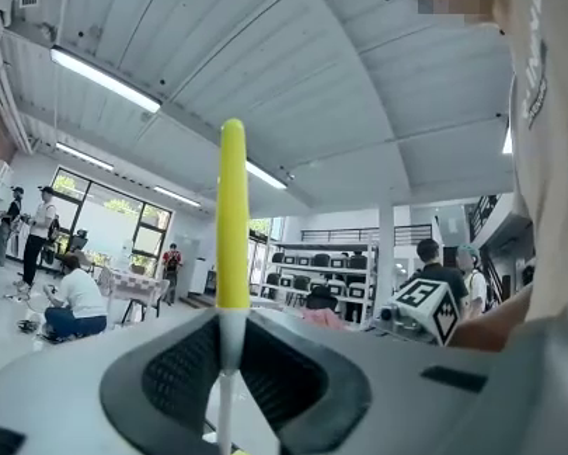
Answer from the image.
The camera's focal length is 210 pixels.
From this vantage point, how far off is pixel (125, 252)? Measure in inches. Approximately 151.1 in.
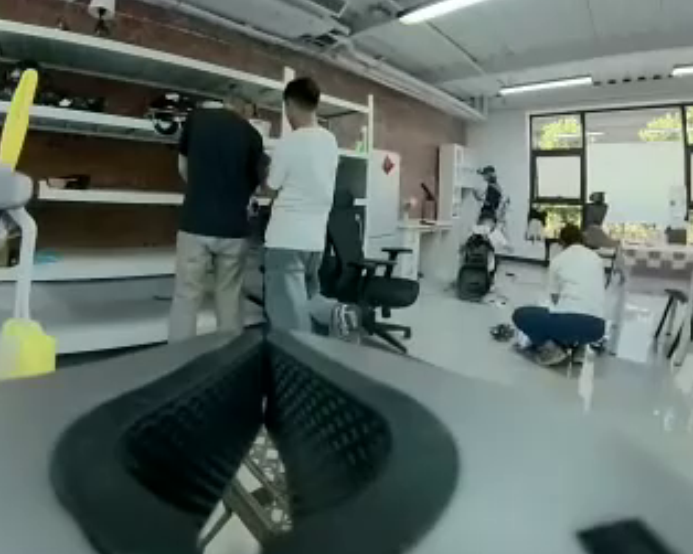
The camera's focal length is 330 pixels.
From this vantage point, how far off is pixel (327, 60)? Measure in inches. Approximately 116.8 in.
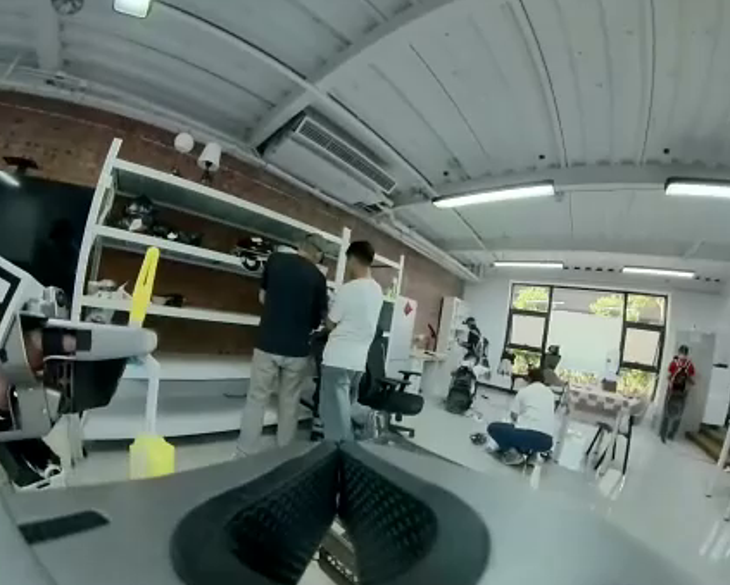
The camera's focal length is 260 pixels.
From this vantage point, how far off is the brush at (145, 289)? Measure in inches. Approximately 8.1 in.
